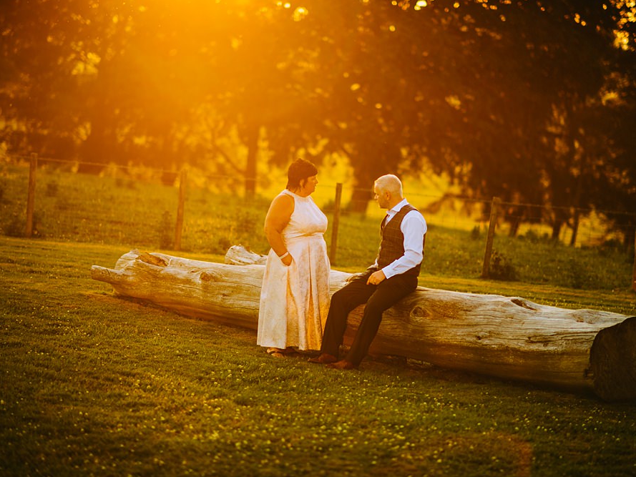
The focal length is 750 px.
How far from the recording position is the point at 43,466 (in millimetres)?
4925

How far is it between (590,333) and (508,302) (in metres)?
0.93

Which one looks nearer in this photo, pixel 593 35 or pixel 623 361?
pixel 623 361

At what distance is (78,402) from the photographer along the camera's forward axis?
6.17 metres

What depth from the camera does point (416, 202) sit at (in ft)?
139

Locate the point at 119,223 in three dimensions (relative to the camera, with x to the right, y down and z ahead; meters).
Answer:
(-5.15, -0.39, 19.61)

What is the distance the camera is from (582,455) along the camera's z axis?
5535mm

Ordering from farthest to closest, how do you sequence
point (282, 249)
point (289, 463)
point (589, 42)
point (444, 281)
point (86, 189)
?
point (589, 42), point (86, 189), point (444, 281), point (282, 249), point (289, 463)

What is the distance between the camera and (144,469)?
494cm

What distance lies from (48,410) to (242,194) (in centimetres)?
3570

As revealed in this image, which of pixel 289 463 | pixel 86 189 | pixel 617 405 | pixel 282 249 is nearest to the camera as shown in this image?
pixel 289 463

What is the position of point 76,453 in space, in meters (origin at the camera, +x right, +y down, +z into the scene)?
(-1.64, 1.46, 5.16)

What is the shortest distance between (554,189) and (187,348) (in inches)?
1101

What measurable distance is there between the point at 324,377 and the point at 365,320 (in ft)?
2.46

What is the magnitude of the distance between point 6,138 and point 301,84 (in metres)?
14.6

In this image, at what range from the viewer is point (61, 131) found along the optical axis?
35.9 m

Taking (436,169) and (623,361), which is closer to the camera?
(623,361)

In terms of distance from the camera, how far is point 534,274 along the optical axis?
17678 millimetres

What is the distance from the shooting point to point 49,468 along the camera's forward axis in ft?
16.1

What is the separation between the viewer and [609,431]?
6110mm

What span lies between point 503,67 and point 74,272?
20.7m

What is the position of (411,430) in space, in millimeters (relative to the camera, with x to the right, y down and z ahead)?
(735, 1514, 5918)

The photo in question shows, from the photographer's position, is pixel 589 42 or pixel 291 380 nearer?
pixel 291 380
